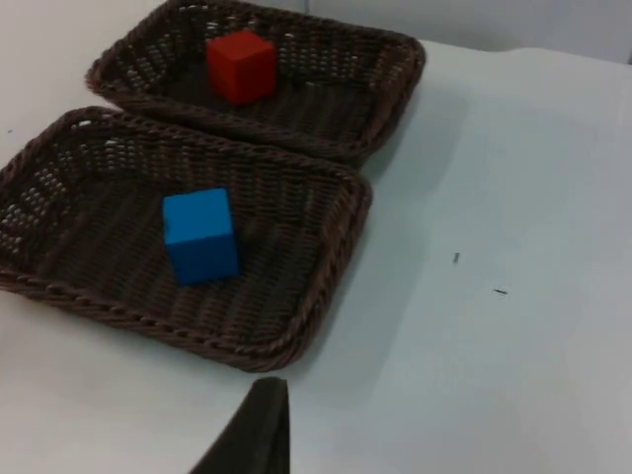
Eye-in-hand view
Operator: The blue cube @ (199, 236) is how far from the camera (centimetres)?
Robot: 44.0 cm
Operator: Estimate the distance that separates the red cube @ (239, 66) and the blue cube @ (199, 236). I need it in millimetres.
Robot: 218 mm
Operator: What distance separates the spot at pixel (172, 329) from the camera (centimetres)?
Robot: 39.2 cm
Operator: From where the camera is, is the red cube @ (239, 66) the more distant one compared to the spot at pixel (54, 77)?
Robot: Nope
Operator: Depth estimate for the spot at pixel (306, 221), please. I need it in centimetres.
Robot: 50.6 cm
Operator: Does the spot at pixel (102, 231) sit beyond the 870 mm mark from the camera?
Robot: Nope
